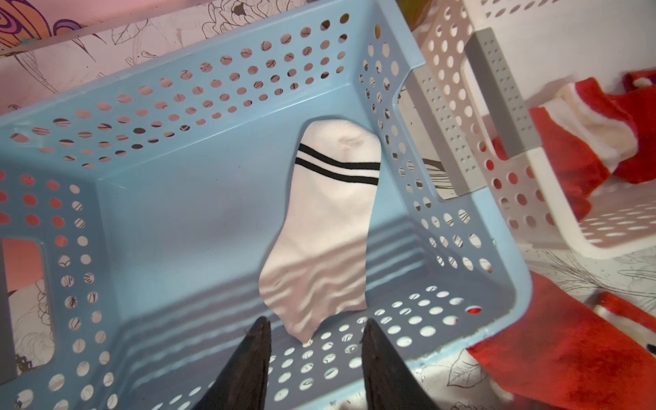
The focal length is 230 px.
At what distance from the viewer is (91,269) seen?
18.9 centimetres

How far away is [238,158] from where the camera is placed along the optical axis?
22.0 cm

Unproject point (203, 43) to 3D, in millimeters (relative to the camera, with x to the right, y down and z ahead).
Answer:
(-73, -96, 149)

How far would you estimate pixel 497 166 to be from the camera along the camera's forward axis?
0.169m

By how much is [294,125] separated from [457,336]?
0.196 meters

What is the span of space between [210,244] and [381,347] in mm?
176

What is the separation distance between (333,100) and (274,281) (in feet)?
0.552

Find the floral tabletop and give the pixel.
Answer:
(603, 270)

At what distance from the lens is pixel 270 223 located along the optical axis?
8.24 inches

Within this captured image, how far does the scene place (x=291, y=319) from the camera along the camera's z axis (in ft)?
0.622

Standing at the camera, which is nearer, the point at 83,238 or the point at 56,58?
the point at 83,238

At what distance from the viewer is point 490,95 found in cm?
14.8

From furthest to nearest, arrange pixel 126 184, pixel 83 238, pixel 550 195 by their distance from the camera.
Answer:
pixel 126 184
pixel 83 238
pixel 550 195

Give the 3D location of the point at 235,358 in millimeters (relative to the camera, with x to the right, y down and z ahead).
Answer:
(-25, 46, 71)

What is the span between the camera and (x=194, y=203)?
0.701 feet

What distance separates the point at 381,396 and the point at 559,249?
147mm

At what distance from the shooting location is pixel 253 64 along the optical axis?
0.173m

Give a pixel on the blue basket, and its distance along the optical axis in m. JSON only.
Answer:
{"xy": [213, 88], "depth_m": 0.179}

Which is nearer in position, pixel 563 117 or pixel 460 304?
pixel 460 304
